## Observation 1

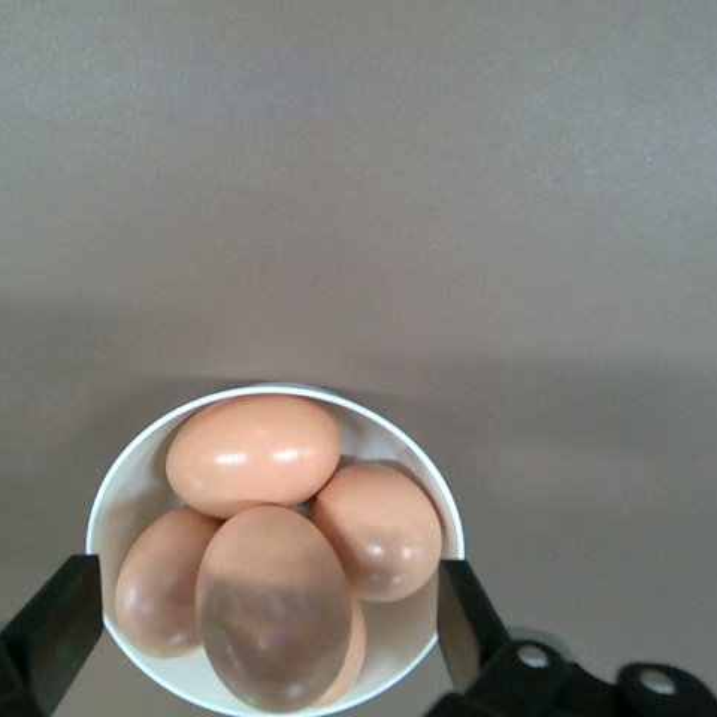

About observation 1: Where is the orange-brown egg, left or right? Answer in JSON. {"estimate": "left"}
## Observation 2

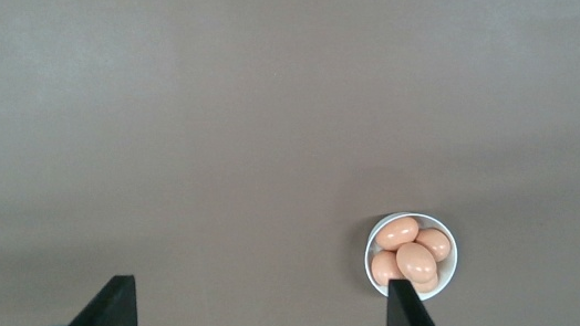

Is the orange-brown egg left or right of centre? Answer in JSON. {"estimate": "right"}
